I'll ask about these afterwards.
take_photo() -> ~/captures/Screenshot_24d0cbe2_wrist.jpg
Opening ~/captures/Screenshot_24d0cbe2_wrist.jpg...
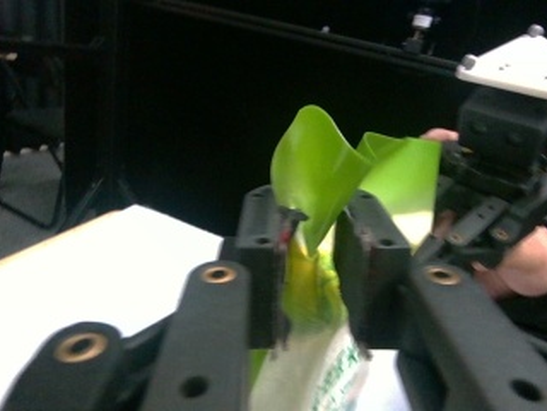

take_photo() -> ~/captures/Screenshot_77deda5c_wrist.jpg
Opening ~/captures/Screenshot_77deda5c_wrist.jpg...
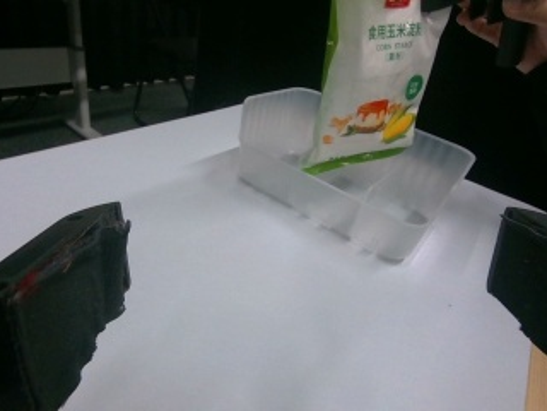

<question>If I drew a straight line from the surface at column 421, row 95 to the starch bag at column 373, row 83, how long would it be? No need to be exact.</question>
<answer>roughly 7 cm</answer>
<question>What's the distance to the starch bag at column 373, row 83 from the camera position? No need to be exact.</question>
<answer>roughly 34 cm</answer>
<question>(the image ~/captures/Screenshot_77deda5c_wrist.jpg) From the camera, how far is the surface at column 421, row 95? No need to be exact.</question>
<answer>roughly 38 cm</answer>
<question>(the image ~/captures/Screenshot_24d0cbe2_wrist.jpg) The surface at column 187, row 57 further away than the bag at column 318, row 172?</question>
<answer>yes</answer>
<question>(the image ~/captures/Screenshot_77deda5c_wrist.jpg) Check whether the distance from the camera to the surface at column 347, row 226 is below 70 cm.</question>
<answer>yes</answer>
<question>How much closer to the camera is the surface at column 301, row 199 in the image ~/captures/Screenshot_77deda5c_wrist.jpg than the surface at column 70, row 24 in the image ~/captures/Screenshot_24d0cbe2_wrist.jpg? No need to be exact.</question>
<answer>89 cm</answer>
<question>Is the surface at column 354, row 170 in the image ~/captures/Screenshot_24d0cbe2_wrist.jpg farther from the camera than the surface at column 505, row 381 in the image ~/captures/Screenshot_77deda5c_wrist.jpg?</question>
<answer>no</answer>
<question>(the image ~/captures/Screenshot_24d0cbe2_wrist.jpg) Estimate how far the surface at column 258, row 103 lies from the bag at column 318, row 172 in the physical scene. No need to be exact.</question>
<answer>roughly 107 cm</answer>
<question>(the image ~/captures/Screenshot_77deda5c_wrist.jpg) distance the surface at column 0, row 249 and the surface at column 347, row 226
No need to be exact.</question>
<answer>roughly 30 cm</answer>
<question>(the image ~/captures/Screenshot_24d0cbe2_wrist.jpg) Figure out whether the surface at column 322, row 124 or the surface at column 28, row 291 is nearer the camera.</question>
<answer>the surface at column 322, row 124</answer>
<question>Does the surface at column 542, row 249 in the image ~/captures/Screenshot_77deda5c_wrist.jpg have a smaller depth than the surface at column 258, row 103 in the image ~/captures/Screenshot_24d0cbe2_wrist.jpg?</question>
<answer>yes</answer>
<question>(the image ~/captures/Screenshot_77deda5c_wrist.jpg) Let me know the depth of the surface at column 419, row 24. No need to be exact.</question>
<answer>roughly 33 cm</answer>
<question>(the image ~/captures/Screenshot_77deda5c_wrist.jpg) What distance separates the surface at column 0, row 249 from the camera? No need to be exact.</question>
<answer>roughly 29 cm</answer>
